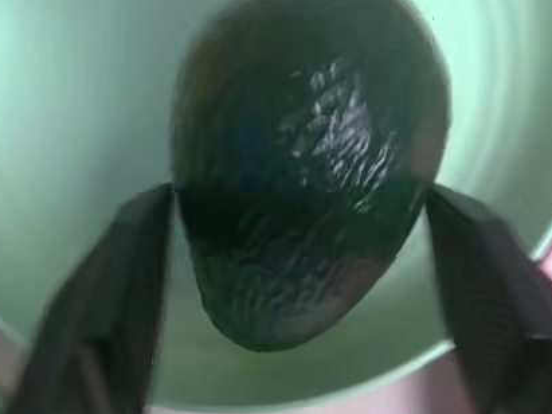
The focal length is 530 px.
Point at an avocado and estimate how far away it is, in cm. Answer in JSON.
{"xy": [301, 198], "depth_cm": 10.7}
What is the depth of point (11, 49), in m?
0.170
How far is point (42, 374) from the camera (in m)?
0.079
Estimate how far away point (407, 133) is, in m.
0.110
